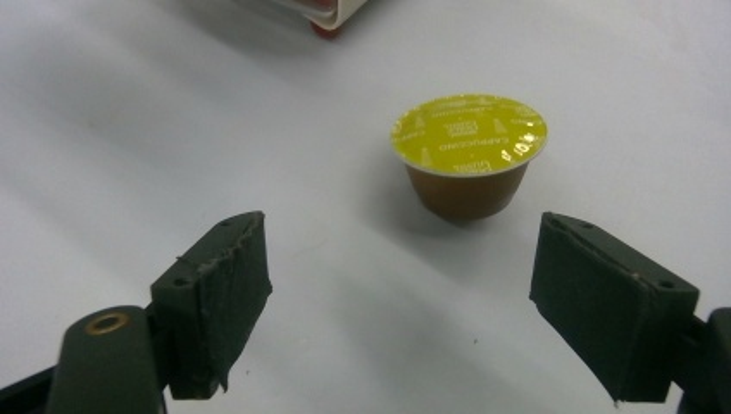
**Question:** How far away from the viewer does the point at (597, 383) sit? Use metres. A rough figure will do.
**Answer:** 0.13 m.

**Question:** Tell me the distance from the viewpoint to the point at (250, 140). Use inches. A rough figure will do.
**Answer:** 7 in.

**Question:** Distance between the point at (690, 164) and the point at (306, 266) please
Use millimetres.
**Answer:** 193 mm.

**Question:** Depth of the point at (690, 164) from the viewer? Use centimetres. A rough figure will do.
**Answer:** 18 cm.

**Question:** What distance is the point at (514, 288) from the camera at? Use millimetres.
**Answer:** 145 mm.

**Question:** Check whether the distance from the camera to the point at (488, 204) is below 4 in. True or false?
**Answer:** False.

